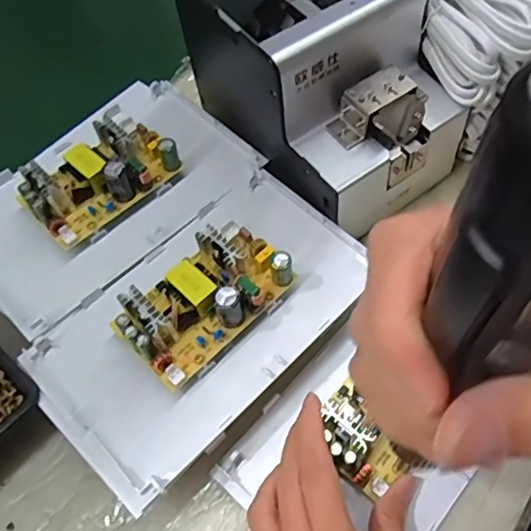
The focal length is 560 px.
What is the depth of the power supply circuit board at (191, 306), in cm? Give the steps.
Endpoints: (139, 356), (264, 239)
Real size ≈ 10.2 cm
Size in the image = sqrt((264 - 139)^2 + (356 - 239)^2) = 171 px
Depth = focal length * real size / size in the image = 560 * 10.2 / 171 = 33.4 cm
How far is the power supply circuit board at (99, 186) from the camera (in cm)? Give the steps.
Endpoints: (45, 229), (173, 139)
Real size ≈ 10.7 cm
Size in the image = sqrt((173 - 45)^2 + (229 - 139)^2) = 156 px
Depth = focal length * real size / size in the image = 560 * 10.7 / 156 = 38.4 cm
